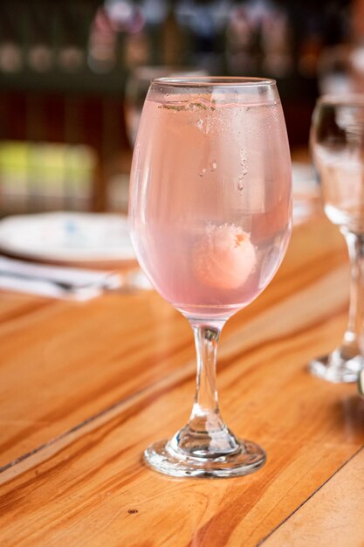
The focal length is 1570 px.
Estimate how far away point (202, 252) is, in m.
0.855
